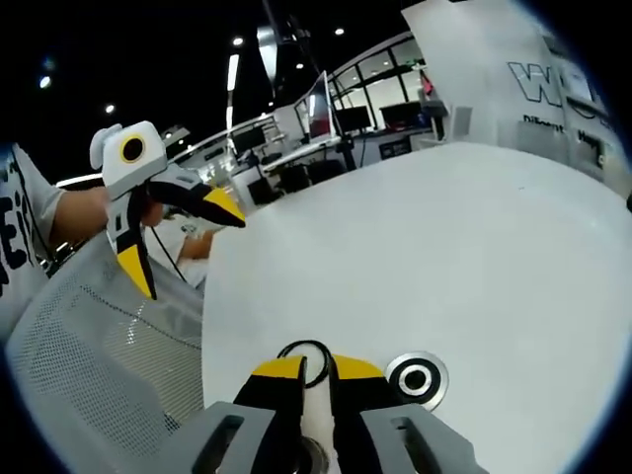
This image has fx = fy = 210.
I need to know which of the surface at (387, 141) and the surface at (231, 112) is farther from the camera.
My answer is the surface at (231, 112).

Do you think the surface at (285, 280) or the surface at (444, 301) is closer to the camera?
Looks like the surface at (444, 301).

For the surface at (416, 103) and the surface at (369, 370), how much farther from the camera is the first? Round it.
It's 77 in deeper.

Estimate the distance between the camera and the surface at (486, 217). Round it.
That's 9 in.

